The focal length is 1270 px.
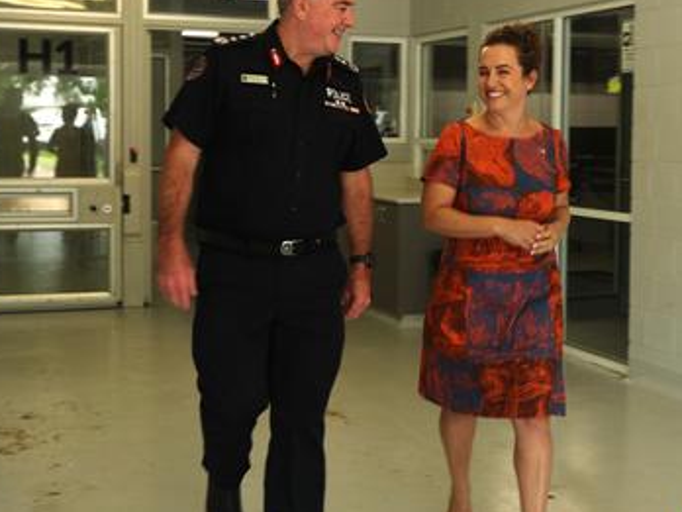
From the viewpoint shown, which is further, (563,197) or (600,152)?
(600,152)

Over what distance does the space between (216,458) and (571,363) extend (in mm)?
3917

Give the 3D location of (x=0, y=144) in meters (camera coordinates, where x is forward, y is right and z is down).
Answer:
(9.18, -2.39, -0.79)

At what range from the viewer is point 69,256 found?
370 inches

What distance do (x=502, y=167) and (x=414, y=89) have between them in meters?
6.40

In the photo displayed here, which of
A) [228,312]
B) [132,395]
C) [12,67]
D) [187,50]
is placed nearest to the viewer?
[228,312]

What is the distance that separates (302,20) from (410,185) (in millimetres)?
6534

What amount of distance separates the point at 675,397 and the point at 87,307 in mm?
4775

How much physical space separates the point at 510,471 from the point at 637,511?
0.62 metres

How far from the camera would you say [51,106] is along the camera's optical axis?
928 centimetres

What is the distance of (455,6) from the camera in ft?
29.3

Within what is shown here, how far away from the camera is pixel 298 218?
3323 mm

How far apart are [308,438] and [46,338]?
5006mm

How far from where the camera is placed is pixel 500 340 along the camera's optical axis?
3496 mm

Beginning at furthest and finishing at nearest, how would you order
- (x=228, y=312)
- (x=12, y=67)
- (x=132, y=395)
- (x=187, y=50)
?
(x=187, y=50) → (x=12, y=67) → (x=132, y=395) → (x=228, y=312)

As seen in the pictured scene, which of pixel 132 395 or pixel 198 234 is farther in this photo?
pixel 132 395

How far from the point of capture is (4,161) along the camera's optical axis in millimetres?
9189

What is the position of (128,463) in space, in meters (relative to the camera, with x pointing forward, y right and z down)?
(4.96, -0.82, 0.80)

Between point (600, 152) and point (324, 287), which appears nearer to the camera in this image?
point (324, 287)

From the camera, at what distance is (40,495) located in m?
4.54

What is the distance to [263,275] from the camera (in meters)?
3.29

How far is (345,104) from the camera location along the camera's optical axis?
3.43 m

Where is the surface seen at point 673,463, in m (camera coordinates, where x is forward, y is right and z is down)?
(4.90, 1.31, 0.82)
